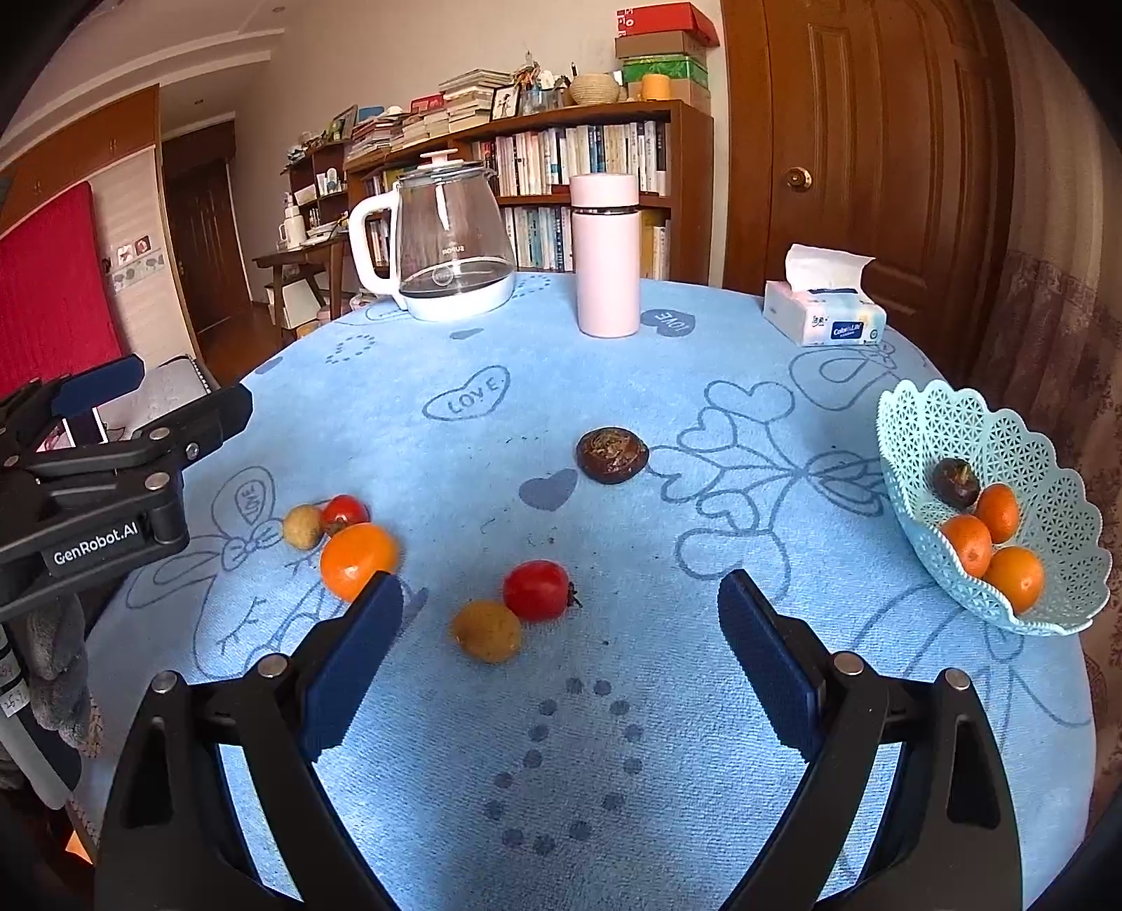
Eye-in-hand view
Question: How far is the light blue lattice basket at (x=921, y=428) from where the picture was taken (centimetres)? Leave out the unit.
Answer: 22.8

Question: How far is the tissue box at (x=812, y=317) from where the picture was taken (centimetres)? Leave out the unit.
Answer: 36.6

Question: How far is the pink flask at (x=605, y=200) from where the picture was taken (centimetres)? Leave out the unit.
Answer: 32.7

Question: How far is the red fruit at (x=539, y=589) from where the picture was taken (centimetres)? Leave out the unit.
Answer: 17.2

Question: teleop here, will the red fruit at (x=539, y=589) fit between the pads at 5 cm open? (yes/no)
Answer: yes

